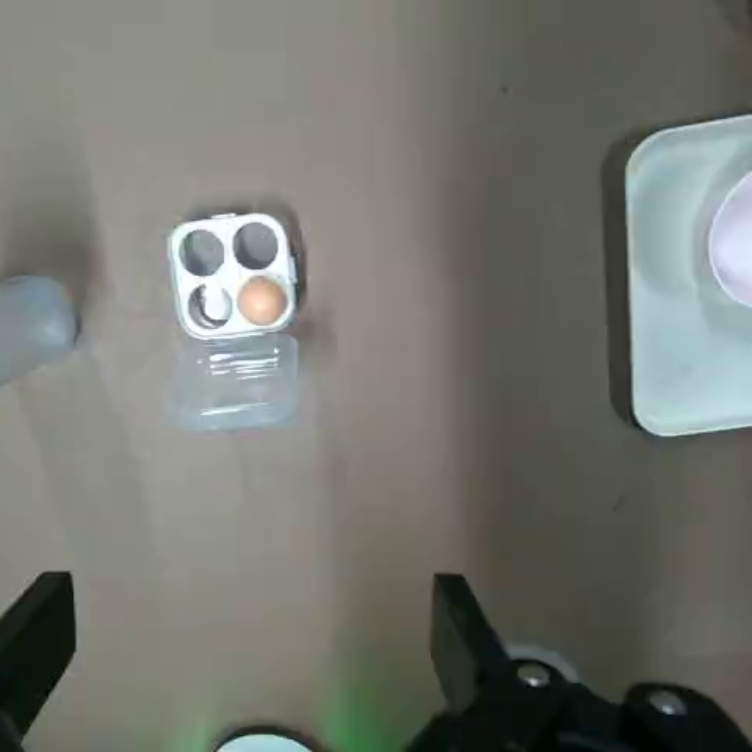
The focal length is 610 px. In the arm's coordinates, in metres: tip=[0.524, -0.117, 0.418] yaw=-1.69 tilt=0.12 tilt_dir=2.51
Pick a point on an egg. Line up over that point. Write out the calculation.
Egg: at (260, 296)
Going straight down, the gripper lands at: (315, 333)
Error right in the picture: about -0.044 m
Error up in the picture: about 0.039 m
Picture right, in the arm's axes = (cos(yaw), sin(yaw)) = (cos(-1.69), sin(-1.69)) = (-0.119, -0.993)
Picture up, in the arm's axes = (-sin(yaw), cos(yaw)) = (0.993, -0.119)
Move = error right * picture right + error up * picture up = -0.044 * (-0.119, -0.993) + 0.039 * (0.993, -0.119) = (0.044, 0.039) m
New position = tip + move = (0.524, -0.117) + (0.044, 0.039) = (0.568, -0.078) m
Distance to move = sqrt(0.044^2 + 0.039^2) = 0.059 m
Lined up to begin with (within 0.02 m)? 0.059 >= 0.02, so no
